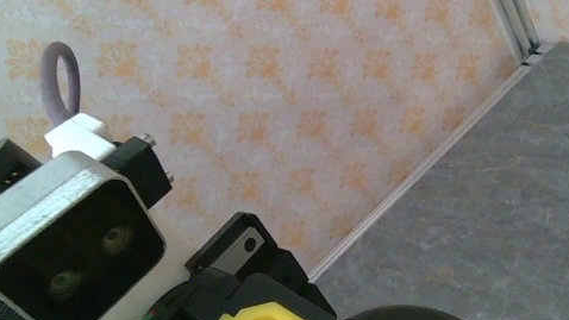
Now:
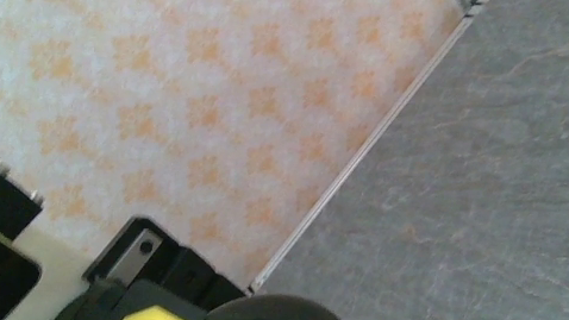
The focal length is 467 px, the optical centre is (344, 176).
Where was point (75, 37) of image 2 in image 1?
[143, 40]
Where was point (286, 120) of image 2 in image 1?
[331, 146]
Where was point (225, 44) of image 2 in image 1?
[284, 64]
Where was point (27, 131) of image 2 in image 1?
hidden
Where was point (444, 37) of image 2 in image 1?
[498, 82]
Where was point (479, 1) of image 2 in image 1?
[538, 51]
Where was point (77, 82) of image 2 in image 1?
[138, 84]
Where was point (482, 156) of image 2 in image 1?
[532, 206]
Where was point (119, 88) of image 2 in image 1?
[176, 94]
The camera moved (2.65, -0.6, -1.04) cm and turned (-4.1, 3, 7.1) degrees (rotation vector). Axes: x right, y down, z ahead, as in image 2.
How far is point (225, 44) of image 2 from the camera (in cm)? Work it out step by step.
Same point in image 1: (284, 64)
Lens distortion: small
Corrected for the turn = (284, 64) rotated by (4.1, -3, -7.1) degrees = (242, 37)
Disparity in x = 242 - 225 = 17 px
Pixels from centre = 242 - 344 = -102 px
Depth = (focal length × move right - pixels from centre × move ahead) / disparity = (467 × 2.65 - (-102) × (-1.04)) / 17 = (1237.55 - 106.08) / 17 = 1131.47 / 17 = 66.6 cm
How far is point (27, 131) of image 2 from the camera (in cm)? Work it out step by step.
Same point in image 1: hidden, so can't triangulate
Estimated depth ≈ 57.8 cm
